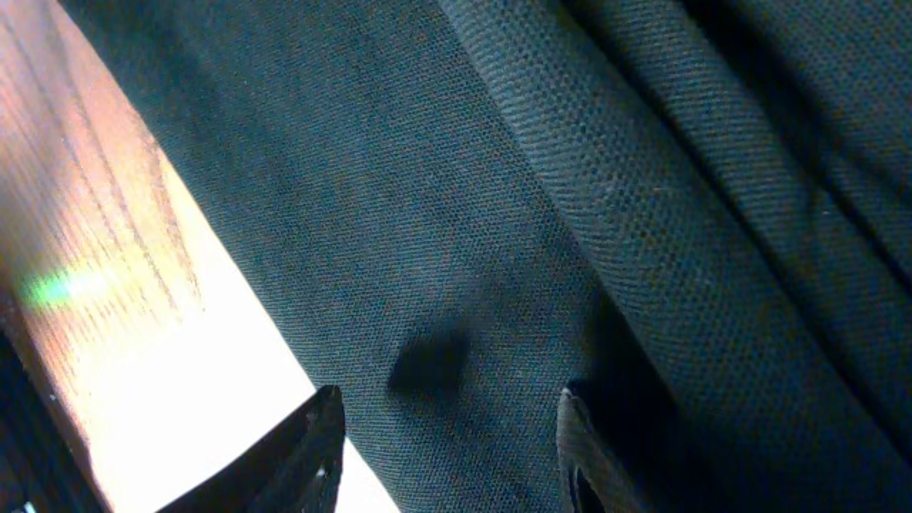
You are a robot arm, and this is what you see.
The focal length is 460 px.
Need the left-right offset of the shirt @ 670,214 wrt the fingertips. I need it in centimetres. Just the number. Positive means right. 3.4
